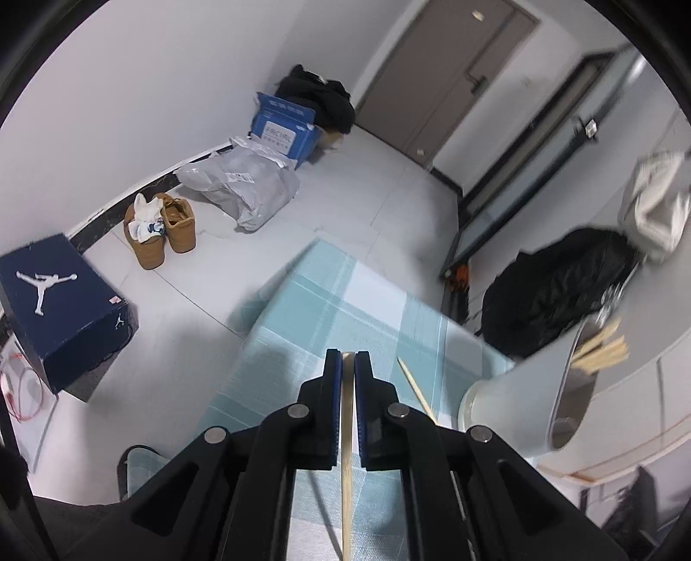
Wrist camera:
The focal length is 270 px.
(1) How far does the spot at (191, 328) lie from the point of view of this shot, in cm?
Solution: approximately 58.1 cm
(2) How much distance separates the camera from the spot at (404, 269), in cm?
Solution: approximately 110.7 cm
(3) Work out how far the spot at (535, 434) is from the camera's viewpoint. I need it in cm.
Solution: approximately 16.6 cm
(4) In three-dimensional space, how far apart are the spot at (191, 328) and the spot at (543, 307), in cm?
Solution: approximately 83.9 cm
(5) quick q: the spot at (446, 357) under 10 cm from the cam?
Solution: nope
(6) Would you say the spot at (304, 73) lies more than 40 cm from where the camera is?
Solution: yep
